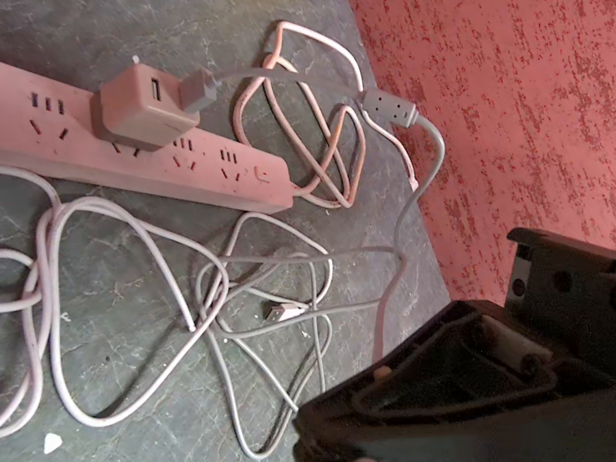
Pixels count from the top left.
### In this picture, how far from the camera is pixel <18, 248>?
26.0 cm.

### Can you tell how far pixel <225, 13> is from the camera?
45.7 cm.

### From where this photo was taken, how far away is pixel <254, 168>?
38.4 cm.

